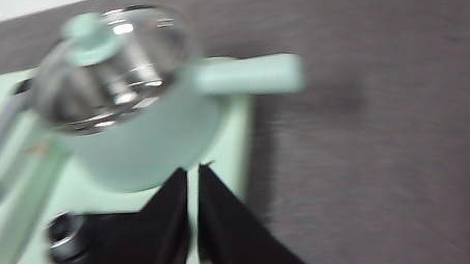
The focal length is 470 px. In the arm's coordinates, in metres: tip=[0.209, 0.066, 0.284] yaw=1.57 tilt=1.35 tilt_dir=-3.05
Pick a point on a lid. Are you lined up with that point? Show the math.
Lid: pixel (118, 58)
Spot straight below the gripper: below the picture
Gap right in the picture ~ -0.108 m
Gap up in the picture ~ 0.251 m
Picture right, in the arm's axes = (cos(yaw), sin(yaw)) = (cos(1.57), sin(1.57)) = (0.001, 1.000)
Picture up, in the arm's axes = (-sin(yaw), cos(yaw)) = (-1.000, 0.001)
Move = gap right * picture right + gap up * picture up = -0.108 * (0.001, 1.000) + 0.251 * (-1.000, 0.001) = (-0.251, -0.108) m
New position = tip + move = (0.209, 0.066) + (-0.251, -0.108) = (-0.042, -0.042) m
Length of the move = sqrt((-0.251)**2 + (-0.108)**2) = 0.273 m
Lined up (within 0.02 m)? 0.273 >= 0.02, so no
